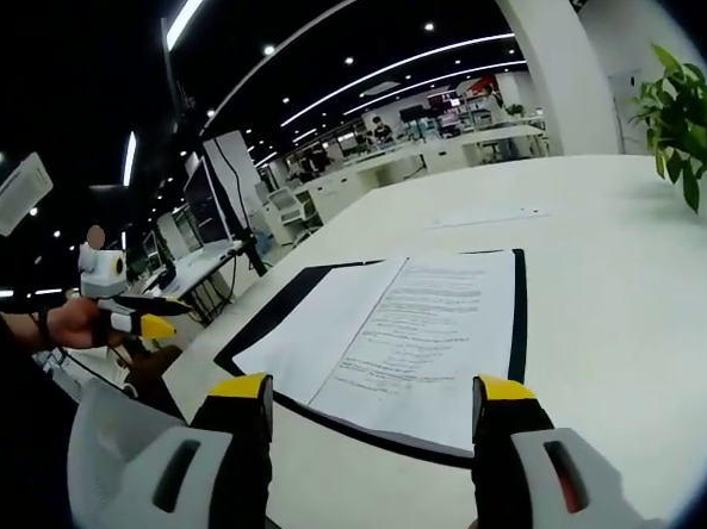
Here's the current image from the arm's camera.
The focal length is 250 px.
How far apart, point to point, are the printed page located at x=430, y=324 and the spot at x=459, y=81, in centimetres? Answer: Roughly 720.8 cm in a straight line.
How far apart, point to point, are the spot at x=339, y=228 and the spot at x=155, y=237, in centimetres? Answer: Roughly 116.5 cm in a straight line.
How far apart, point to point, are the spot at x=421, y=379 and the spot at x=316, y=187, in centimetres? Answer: Roughly 301.1 cm in a straight line.
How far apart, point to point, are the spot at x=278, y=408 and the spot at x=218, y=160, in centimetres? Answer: Roughly 489.5 cm in a straight line.
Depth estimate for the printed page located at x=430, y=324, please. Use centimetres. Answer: It's about 27.7 cm away.
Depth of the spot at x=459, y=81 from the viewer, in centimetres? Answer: About 488.0 cm.
